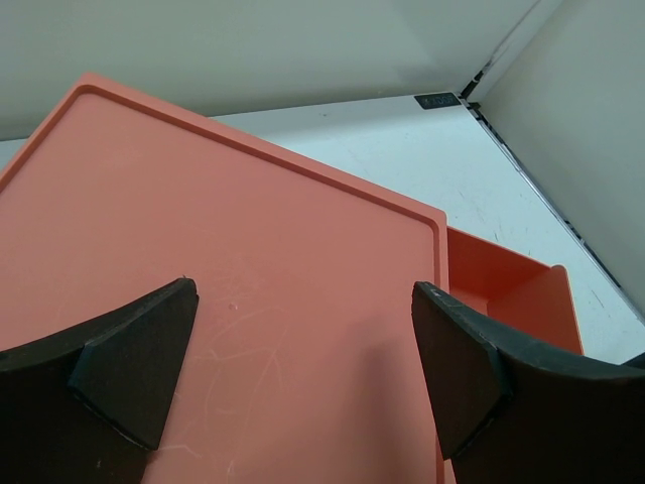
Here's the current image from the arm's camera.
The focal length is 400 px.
The surface at (284, 382) closer than 29 centimeters to the lens? Yes or no? Answer: Yes
In terms of depth, which comes first from the camera: the surface at (92, 418) or the surface at (275, 199)? Answer: The surface at (92, 418)
Please report the distance between the lens and the surface at (125, 460). Answer: 9.7 centimeters
